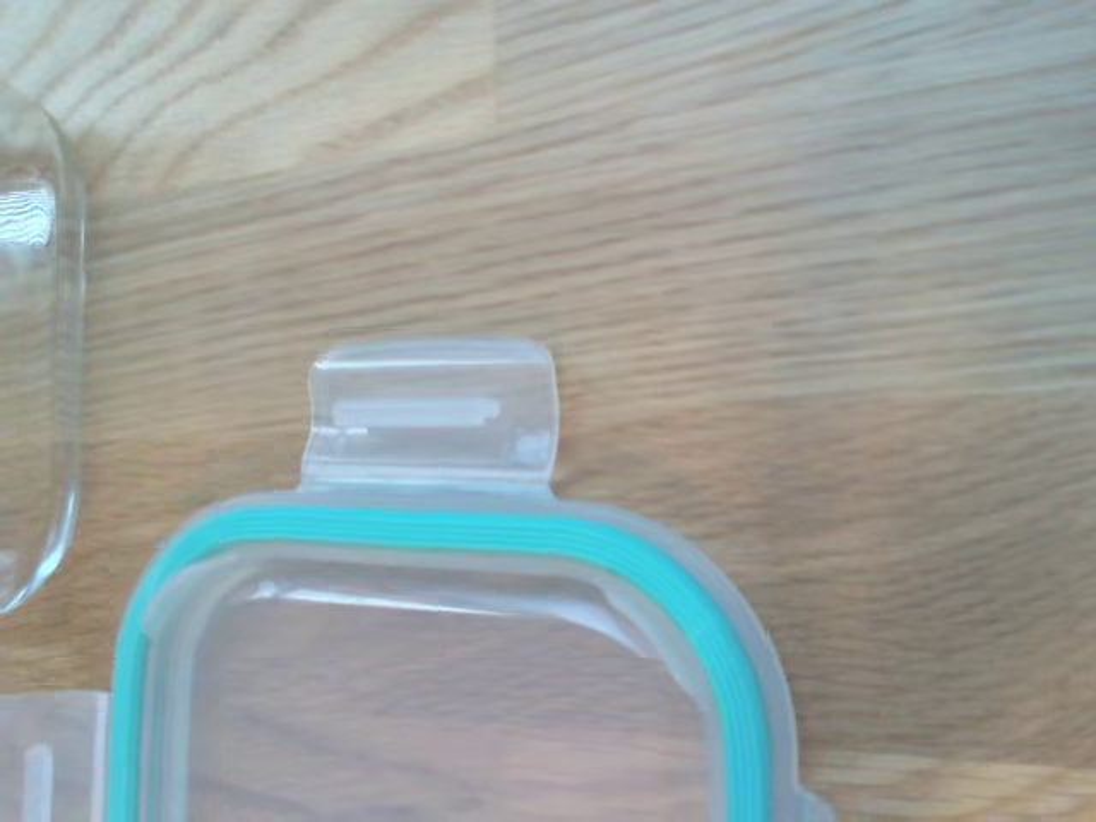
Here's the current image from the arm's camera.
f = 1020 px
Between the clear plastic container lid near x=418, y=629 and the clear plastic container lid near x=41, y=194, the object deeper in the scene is the clear plastic container lid near x=41, y=194.
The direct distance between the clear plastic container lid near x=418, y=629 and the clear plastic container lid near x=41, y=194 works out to 12.9 cm.
